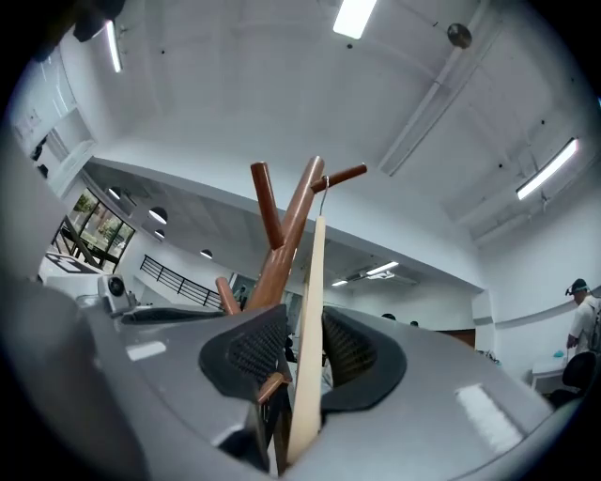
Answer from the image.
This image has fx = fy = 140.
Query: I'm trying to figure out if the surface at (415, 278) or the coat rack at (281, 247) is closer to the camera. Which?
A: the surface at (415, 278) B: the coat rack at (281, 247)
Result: B
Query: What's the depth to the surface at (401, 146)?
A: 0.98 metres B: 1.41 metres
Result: B
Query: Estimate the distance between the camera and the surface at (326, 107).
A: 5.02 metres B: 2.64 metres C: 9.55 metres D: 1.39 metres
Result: D
